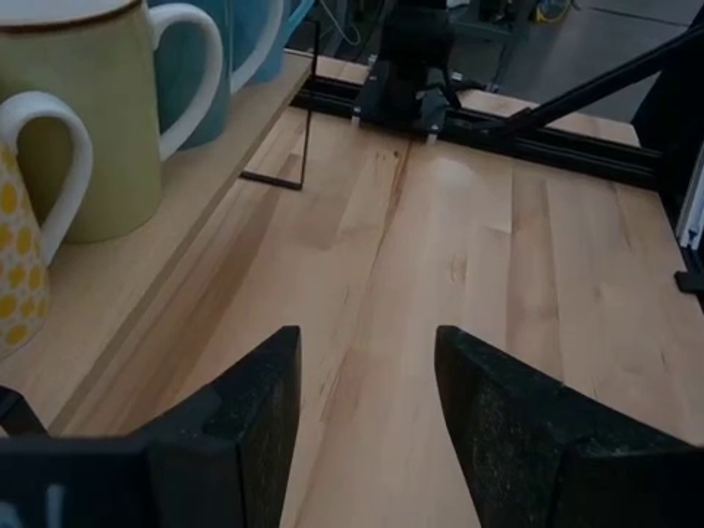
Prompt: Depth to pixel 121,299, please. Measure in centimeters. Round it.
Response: Roughly 23 centimeters

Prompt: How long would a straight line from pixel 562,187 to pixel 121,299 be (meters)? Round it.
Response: Roughly 0.57 meters

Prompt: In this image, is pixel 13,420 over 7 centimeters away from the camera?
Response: Yes

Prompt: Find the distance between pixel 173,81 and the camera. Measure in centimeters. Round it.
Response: Roughly 27 centimeters

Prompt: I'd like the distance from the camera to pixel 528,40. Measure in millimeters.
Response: Roughly 3398 millimeters

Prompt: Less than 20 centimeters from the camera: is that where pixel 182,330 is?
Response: No

